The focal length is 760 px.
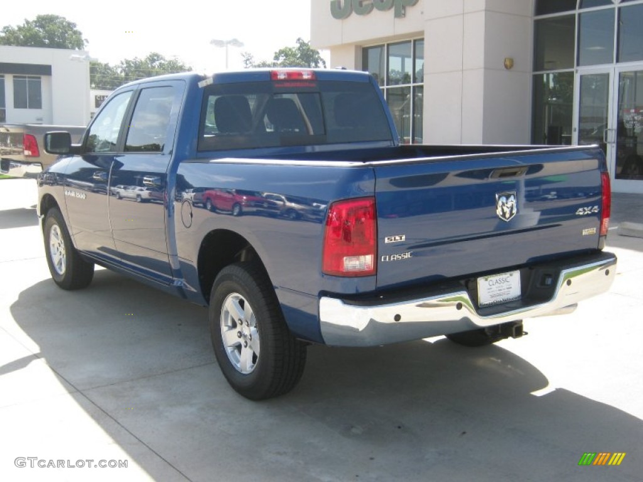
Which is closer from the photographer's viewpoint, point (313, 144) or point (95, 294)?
point (313, 144)

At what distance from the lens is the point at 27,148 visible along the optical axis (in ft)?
46.0

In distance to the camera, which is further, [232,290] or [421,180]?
[232,290]

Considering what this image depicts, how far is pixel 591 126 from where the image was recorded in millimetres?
15391

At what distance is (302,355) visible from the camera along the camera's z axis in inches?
175

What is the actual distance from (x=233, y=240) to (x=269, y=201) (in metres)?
0.80

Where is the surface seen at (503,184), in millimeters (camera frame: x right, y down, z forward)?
(998, -312, 4191)

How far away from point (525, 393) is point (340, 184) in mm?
1968

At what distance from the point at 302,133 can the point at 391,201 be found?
6.81 feet

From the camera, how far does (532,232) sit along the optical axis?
4.38 meters

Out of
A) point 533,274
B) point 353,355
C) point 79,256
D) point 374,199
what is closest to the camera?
point 374,199

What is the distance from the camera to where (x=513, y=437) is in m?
4.09

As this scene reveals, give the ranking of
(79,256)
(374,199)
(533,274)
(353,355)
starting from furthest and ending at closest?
(79,256) > (353,355) > (533,274) > (374,199)

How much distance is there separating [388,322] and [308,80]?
2607mm

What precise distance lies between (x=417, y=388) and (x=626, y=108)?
38.2ft

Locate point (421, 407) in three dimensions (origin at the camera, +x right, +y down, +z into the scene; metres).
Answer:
(0.59, 0.99, 4.54)

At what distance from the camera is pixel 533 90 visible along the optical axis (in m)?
16.8

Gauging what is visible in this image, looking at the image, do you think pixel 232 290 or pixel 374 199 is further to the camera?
pixel 232 290

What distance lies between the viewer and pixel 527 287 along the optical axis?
4.44m

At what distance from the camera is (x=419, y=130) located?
19469mm

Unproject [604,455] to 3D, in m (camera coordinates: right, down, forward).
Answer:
(1.43, 1.09, 3.87)

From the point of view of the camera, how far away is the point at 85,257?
695 centimetres

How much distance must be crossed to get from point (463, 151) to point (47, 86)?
5618cm
